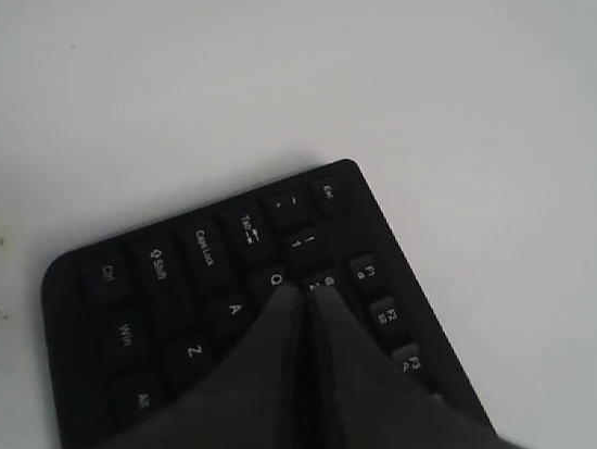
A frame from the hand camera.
(1) Distance from the keyboard at pixel (114, 290) to the spot at pixel (137, 386)?
A. 6.4 inches
B. 3.0 inches
C. 13.4 inches
D. 1.4 inches
Solution: D. 1.4 inches
(2) Give me the direct distance from the spot at pixel (256, 133) to the spot at pixel (519, 198).
A. 9.6 inches
B. 5.2 inches
C. 17.7 inches
D. 32.6 inches
Solution: B. 5.2 inches
(3) between the spot at pixel (114, 74) and the keyboard at pixel (114, 290) which is further from camera
A. the keyboard at pixel (114, 290)
B. the spot at pixel (114, 74)
Solution: B. the spot at pixel (114, 74)
